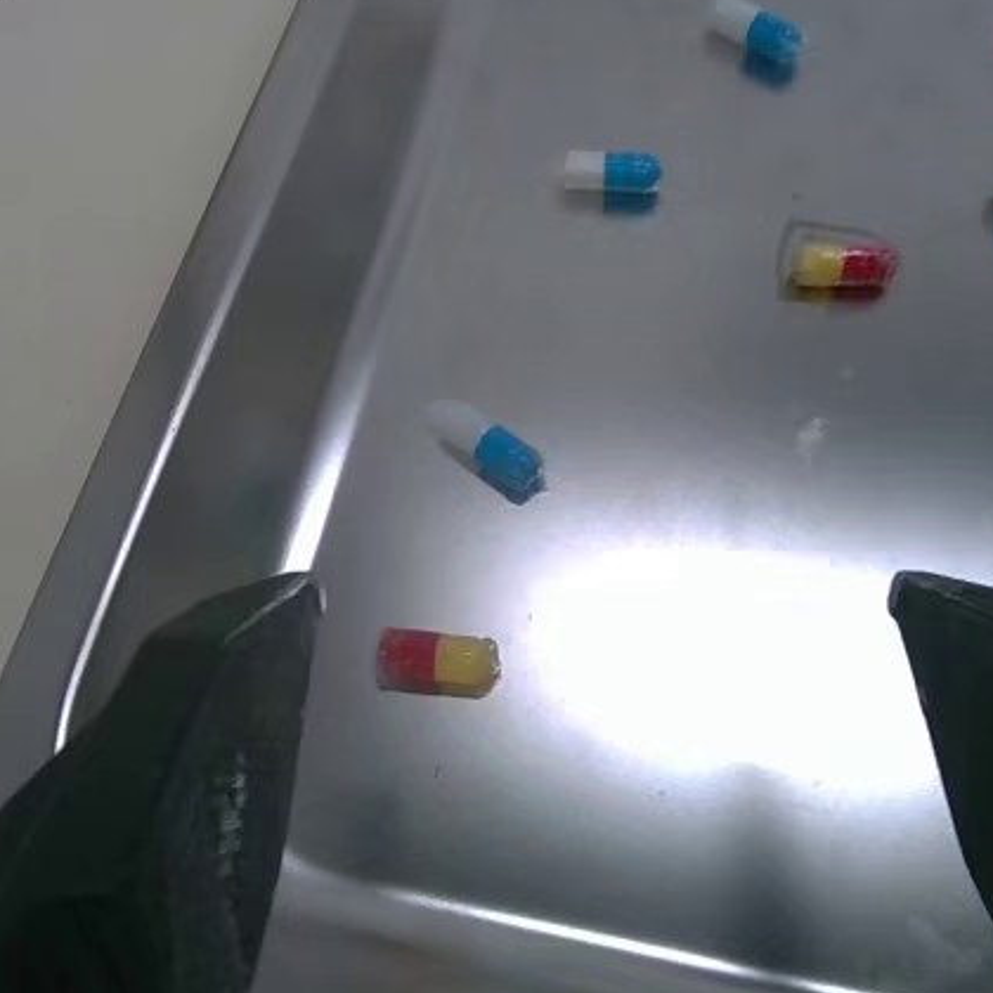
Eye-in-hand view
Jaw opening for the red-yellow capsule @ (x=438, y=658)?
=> 1.0 cm.
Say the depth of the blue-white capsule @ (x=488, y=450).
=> 16.7 cm.
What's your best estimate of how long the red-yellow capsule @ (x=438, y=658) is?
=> 2.1 cm.
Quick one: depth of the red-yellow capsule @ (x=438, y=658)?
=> 15.2 cm.
